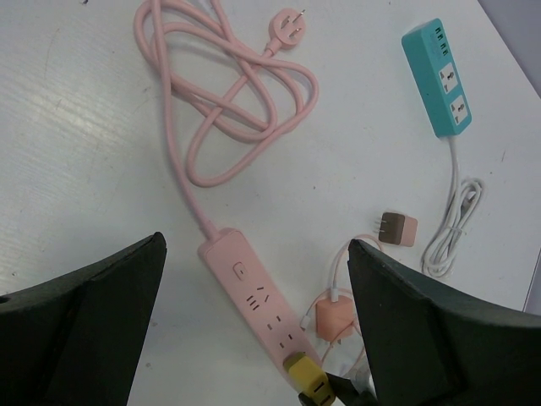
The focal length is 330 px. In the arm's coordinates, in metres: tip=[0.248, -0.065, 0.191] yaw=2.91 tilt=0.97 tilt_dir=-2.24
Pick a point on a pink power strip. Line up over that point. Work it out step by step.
Pink power strip: pixel (230, 257)
Spot straight below the gripper: (160, 215)
Offset right in the image ≈ 0.059 m
Offset up in the image ≈ -0.040 m
Image right, in the arm's axes = (cos(yaw), sin(yaw)) = (cos(2.91), sin(2.91)) = (-0.973, 0.230)
Image up, in the arm's axes = (-sin(yaw), cos(yaw)) = (-0.230, -0.973)
Move = offset right · image right + offset up · image up = 0.059 · (-0.973, 0.230) + (-0.040) · (-0.230, -0.973) = (-0.048, 0.052) m
Goal = tip + move = (0.248, -0.065) + (-0.048, 0.052) = (0.200, -0.013) m
Distance to move = √((-0.048)² + 0.052²) = 0.071 m
Lined up to begin with (within 0.02 m)? 0.071 ≥ 0.02, so no
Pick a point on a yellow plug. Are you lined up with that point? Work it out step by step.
Yellow plug: pixel (308, 376)
Spot straight below the gripper: (160, 215)
Offset right in the image ≈ 0.125 m
Offset up in the image ≈ -0.156 m
Image right, in the arm's axes = (cos(yaw), sin(yaw)) = (cos(2.91), sin(2.91)) = (-0.973, 0.230)
Image up, in the arm's axes = (-sin(yaw), cos(yaw)) = (-0.230, -0.973)
Move = offset right · image right + offset up · image up = 0.125 · (-0.973, 0.230) + (-0.156) · (-0.230, -0.973) = (-0.086, 0.181) m
Goal = tip + move = (0.248, -0.065) + (-0.086, 0.181) = (0.162, 0.116) m
Distance to move = √((-0.086)² + 0.181²) = 0.200 m
Lined up (within 0.02 m)? 0.200 ≥ 0.02, so no
